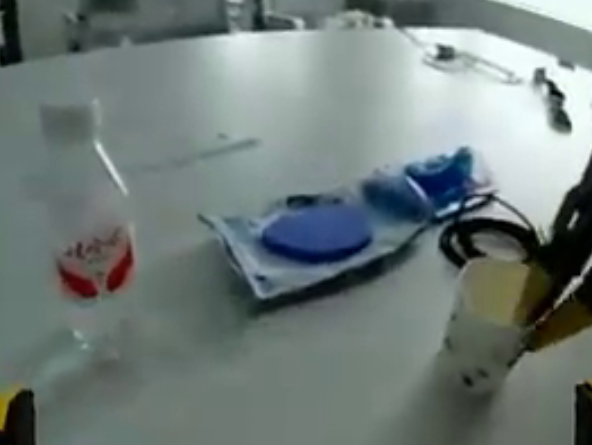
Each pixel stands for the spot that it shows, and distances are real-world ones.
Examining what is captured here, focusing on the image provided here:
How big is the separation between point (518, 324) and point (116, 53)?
972mm

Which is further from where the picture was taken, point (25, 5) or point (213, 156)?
point (25, 5)

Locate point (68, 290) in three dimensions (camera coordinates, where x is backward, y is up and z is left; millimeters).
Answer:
(-257, -41, 132)

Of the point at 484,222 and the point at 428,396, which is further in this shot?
the point at 484,222

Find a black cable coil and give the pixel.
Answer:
(484,227)

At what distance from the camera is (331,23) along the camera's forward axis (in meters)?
2.125

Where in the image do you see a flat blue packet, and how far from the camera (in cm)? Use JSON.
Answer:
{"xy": [315, 240], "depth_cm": 42.3}

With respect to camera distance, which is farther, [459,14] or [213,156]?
[459,14]

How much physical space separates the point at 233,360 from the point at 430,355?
0.468 ft

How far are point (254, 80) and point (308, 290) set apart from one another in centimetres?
56.2

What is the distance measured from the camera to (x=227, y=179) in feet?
1.735

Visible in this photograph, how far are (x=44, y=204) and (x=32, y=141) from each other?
17.1 cm

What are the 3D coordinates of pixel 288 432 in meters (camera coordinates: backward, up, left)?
(-0.274, -0.129, 0.004)

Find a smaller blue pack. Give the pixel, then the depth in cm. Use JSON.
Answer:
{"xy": [439, 177], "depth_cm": 52.2}

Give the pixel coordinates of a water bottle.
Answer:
(89, 256)

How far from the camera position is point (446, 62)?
117.1 cm

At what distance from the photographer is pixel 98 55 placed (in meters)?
0.941

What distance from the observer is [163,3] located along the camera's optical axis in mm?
1954

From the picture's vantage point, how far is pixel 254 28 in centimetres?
242.6

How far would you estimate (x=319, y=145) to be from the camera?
0.628 meters

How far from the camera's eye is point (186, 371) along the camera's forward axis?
306 millimetres
